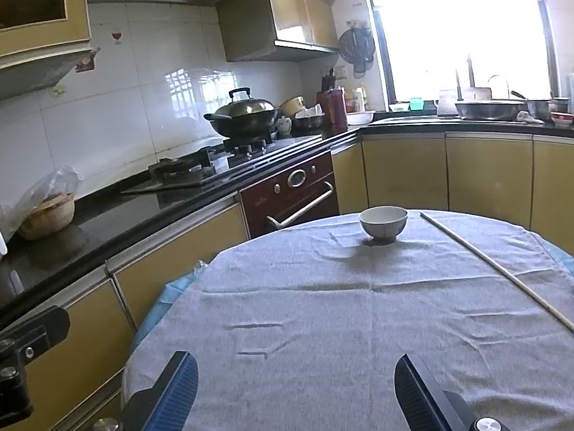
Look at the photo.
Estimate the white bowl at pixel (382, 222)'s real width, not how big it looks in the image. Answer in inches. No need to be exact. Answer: 4
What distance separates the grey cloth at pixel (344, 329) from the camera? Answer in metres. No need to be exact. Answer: 0.52
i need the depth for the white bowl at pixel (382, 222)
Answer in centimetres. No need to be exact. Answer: 73
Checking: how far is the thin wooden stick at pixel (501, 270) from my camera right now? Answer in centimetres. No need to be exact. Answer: 56
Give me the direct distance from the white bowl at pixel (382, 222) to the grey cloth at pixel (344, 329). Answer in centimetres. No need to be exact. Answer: 30
